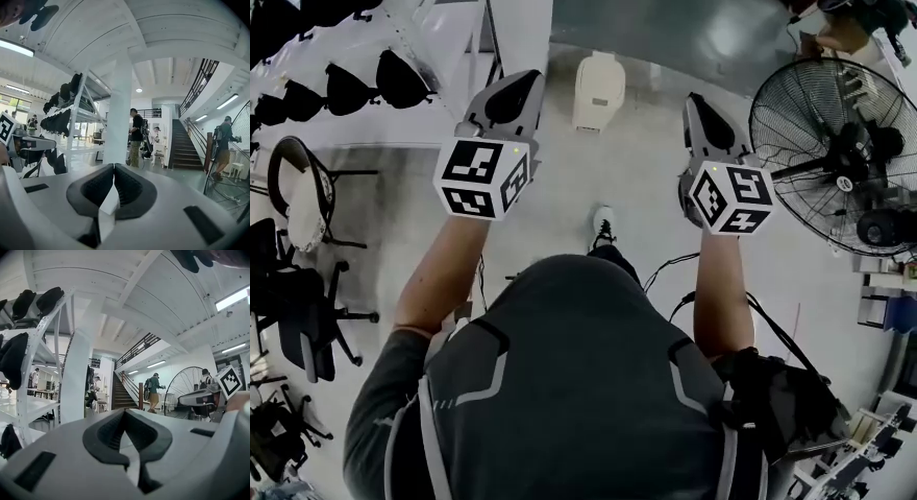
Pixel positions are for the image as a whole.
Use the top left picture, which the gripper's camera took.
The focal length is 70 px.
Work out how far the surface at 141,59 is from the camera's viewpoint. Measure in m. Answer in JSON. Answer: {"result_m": 1.071}
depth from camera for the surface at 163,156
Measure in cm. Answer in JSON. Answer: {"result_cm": 234.0}
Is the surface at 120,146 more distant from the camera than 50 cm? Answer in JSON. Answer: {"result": true}
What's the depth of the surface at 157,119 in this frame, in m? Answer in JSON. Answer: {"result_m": 6.421}
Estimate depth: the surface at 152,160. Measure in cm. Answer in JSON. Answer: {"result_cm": 312.6}
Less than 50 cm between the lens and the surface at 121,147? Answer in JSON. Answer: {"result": false}
